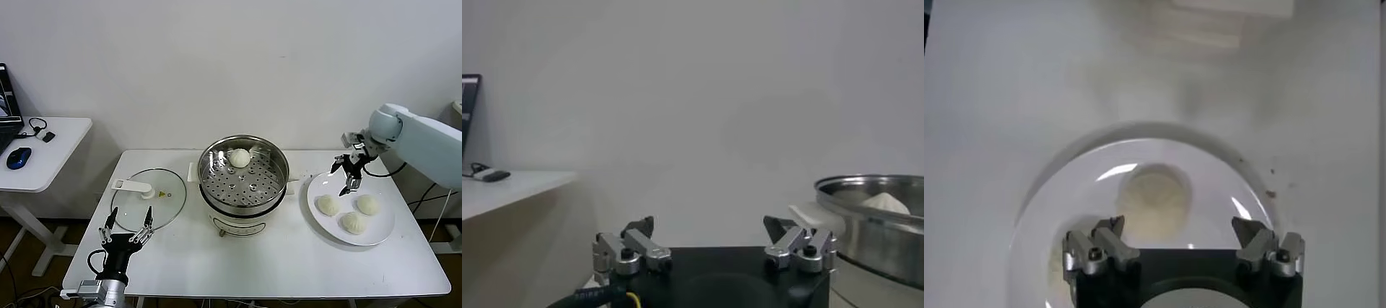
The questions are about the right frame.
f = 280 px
The real width of the baozi @ x=1154, y=195 is roughly 8.7 cm.
